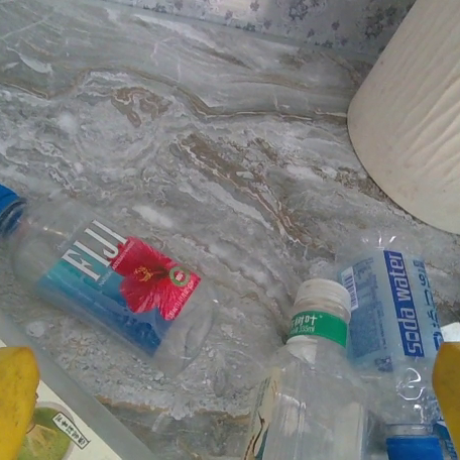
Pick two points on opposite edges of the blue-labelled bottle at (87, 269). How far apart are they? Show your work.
Physical size ≈ 5.7 cm
Edge pixels: (63, 309), (114, 225)
Apparent size = √((114 - 63)² + (309 - 225)²) = 98 px
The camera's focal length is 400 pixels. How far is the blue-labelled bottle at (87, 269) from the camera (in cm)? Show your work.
Distance = focal length × physical size / apparent size = 400 × 5.7 / 98 = 23.3 cm
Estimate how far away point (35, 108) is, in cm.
32.6
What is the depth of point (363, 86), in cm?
42.9
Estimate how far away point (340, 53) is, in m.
0.514
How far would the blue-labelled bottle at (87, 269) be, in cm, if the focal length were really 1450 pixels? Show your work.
Distance = focal length × physical size / apparent size = 1450 × 5.7 / 98 = 84.3 cm
